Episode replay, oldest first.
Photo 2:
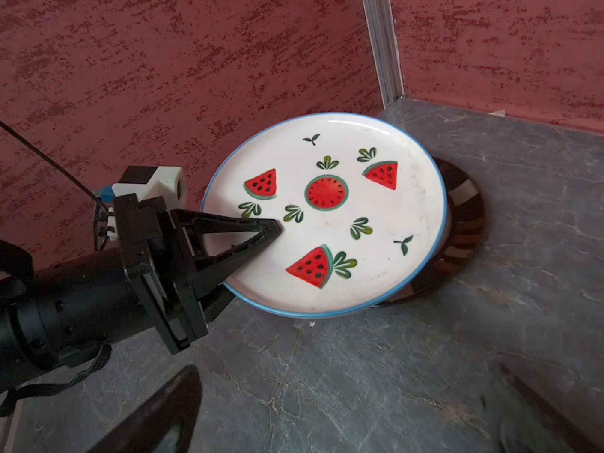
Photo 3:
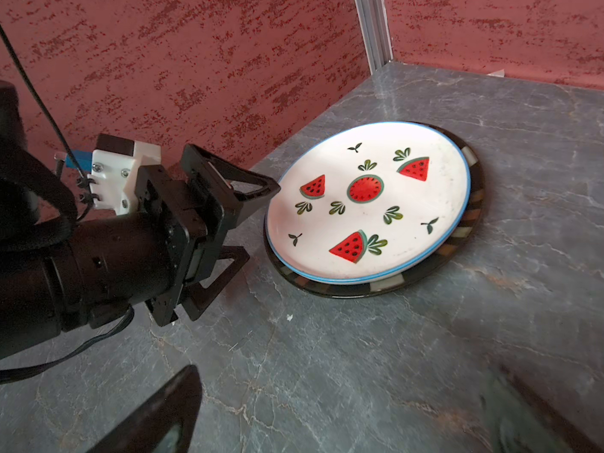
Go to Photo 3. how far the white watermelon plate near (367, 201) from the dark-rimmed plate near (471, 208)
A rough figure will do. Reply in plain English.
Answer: The distance of the white watermelon plate near (367, 201) from the dark-rimmed plate near (471, 208) is about 10 centimeters.
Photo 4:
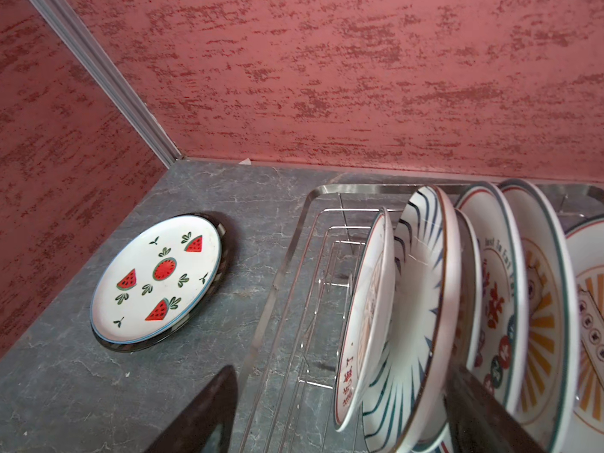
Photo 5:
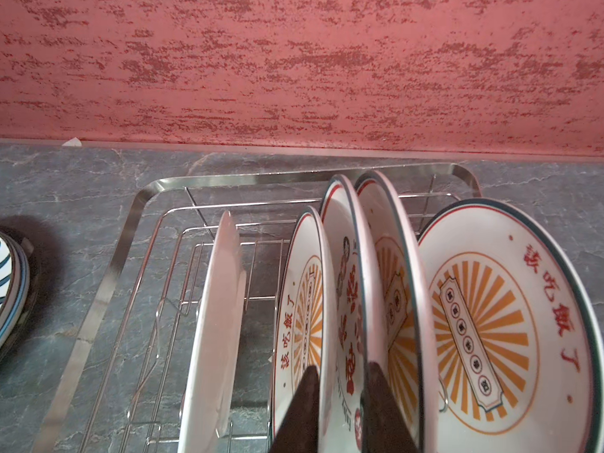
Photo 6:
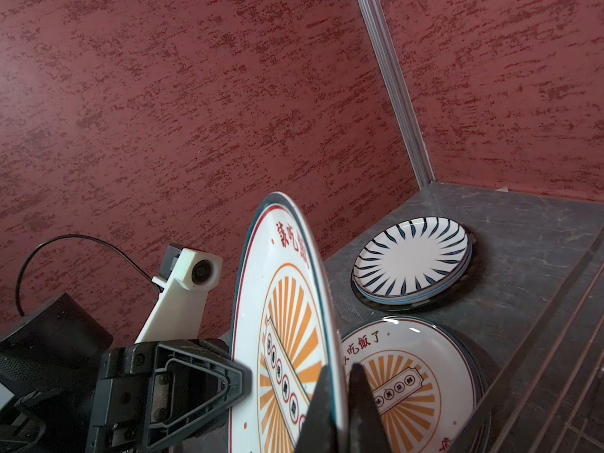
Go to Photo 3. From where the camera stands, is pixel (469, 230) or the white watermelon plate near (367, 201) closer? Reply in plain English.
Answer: Of the two, pixel (469, 230) and the white watermelon plate near (367, 201), the one nearest the camera is pixel (469, 230).
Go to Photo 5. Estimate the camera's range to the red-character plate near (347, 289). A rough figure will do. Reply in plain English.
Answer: The distance between the lens and the red-character plate near (347, 289) is 15 centimeters.
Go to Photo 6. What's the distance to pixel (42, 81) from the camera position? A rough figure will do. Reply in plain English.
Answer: From the lens, pixel (42, 81) is about 52 centimeters away.
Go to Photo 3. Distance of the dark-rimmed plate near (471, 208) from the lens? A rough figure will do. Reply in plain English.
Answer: The estimated depth of the dark-rimmed plate near (471, 208) from the camera is 22 centimeters.
